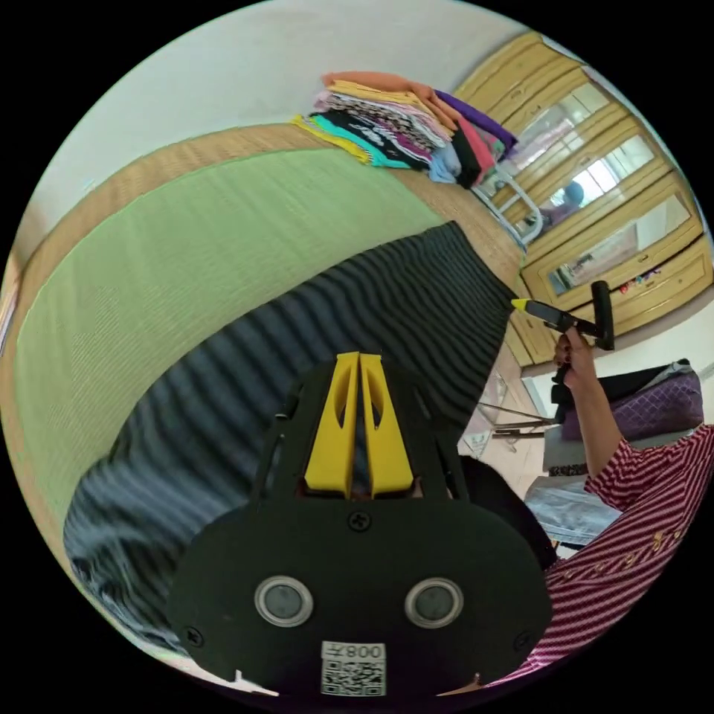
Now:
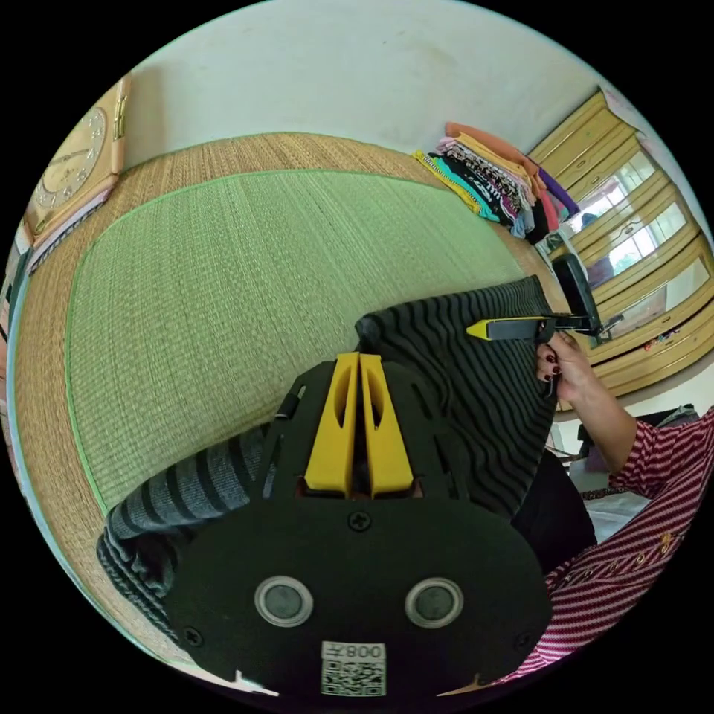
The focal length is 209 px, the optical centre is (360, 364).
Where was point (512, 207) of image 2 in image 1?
[418, 147]
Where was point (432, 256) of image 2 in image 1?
[236, 246]
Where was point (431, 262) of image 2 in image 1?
[231, 254]
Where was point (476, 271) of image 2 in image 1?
[328, 237]
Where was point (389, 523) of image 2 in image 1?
on the gripper
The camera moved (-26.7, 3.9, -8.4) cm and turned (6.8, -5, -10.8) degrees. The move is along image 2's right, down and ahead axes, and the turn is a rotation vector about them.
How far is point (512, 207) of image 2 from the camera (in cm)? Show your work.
Same point in image 1: (418, 147)
Lens distortion: too large to triangulate
Estimated depth: about 56.7 cm
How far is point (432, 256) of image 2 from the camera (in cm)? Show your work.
Same point in image 1: (236, 246)
Lens distortion: too large to triangulate
Estimated depth: about 36.5 cm
